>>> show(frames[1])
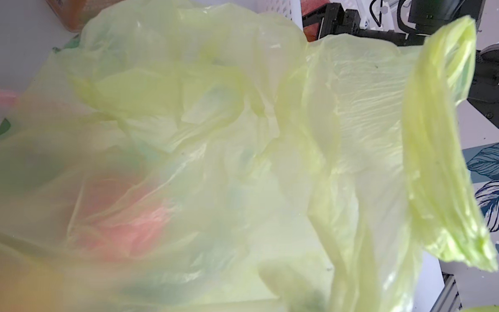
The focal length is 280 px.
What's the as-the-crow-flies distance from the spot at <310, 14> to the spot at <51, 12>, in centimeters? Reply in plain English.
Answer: Roughly 23.6 centimeters.
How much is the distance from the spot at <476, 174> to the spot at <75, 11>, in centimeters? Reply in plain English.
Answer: They're about 80.0 centimeters apart.
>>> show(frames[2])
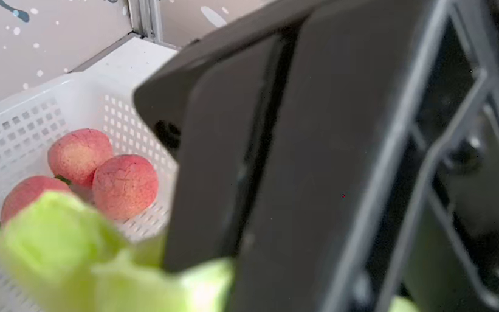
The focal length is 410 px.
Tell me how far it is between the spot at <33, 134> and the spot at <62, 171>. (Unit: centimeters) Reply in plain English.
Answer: Estimated: 5.8 centimeters.
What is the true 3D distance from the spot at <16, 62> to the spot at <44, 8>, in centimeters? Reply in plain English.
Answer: roughly 9.0 centimeters
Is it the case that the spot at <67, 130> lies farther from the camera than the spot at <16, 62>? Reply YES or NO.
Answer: NO
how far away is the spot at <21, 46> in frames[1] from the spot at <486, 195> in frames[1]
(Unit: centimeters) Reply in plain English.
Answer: Best guess: 84.3 centimeters.
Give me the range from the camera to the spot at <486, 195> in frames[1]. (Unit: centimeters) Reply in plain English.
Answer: 60.0 centimeters.
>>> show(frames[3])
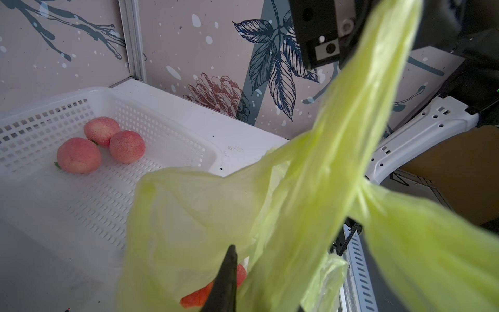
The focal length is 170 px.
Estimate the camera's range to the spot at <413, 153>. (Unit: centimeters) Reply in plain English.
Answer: About 32.6 centimeters from the camera.
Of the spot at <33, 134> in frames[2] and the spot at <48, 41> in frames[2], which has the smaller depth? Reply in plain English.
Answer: It's the spot at <33, 134> in frames[2].
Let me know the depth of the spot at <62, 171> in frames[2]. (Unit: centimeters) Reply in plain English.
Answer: I'd say 53.3 centimeters.
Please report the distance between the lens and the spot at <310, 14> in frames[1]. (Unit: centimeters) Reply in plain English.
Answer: I'd say 31.3 centimeters.
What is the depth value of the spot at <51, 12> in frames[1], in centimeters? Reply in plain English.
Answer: Around 25.6 centimeters.
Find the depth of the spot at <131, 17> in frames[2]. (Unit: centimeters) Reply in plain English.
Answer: Roughly 87.5 centimeters from the viewpoint.
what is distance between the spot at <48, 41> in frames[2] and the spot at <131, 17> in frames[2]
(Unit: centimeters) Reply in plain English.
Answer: 17.7 centimeters
